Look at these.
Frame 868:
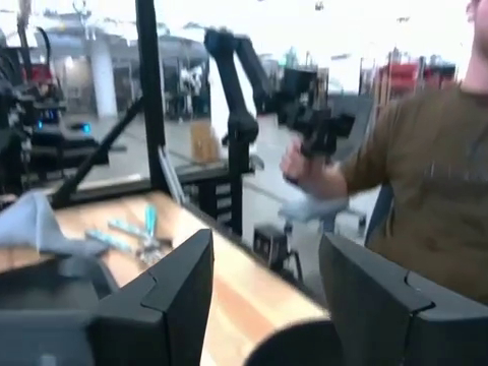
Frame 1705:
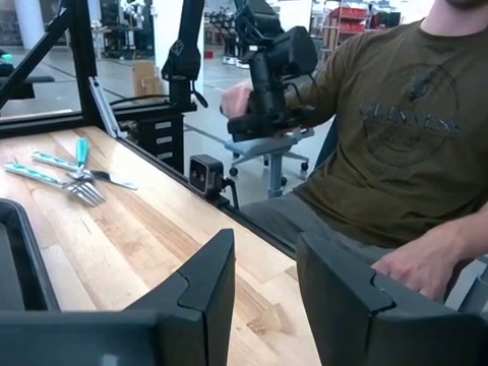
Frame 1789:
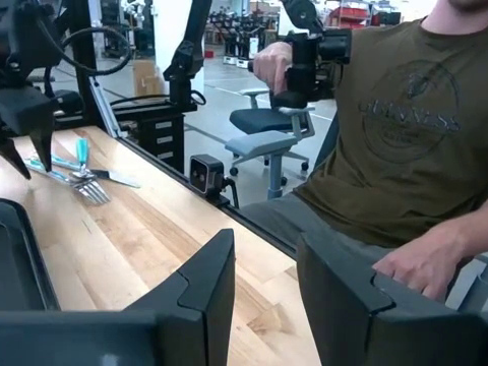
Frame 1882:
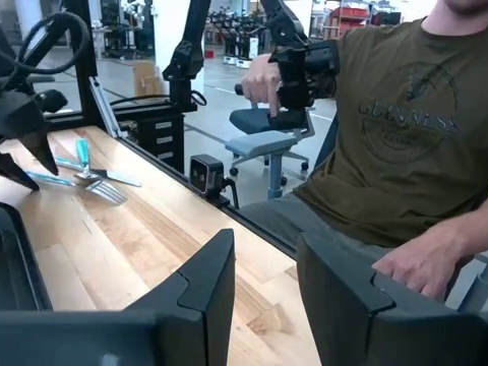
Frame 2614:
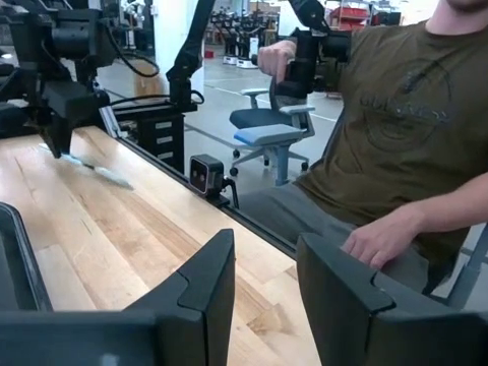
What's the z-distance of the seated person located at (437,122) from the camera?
Roughly 20.7 inches.
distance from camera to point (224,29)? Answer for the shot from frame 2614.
Roughly 165.8 inches.
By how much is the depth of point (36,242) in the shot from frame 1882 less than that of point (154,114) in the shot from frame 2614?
17.5 inches.
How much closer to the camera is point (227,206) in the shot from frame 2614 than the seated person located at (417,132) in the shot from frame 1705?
3.3 inches.
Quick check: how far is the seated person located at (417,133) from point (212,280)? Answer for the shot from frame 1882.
Roughly 22.2 inches.
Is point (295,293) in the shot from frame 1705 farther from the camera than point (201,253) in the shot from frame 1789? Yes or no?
Yes.
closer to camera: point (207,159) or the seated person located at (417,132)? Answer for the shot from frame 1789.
Point (207,159).
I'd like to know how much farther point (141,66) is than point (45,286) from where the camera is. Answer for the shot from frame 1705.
Roughly 99.6 inches.
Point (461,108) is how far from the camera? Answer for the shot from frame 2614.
Roughly 20.0 inches.
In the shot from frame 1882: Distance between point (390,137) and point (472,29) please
Roughly 7.6 inches.
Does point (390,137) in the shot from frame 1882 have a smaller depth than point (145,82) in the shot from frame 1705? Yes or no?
Yes.
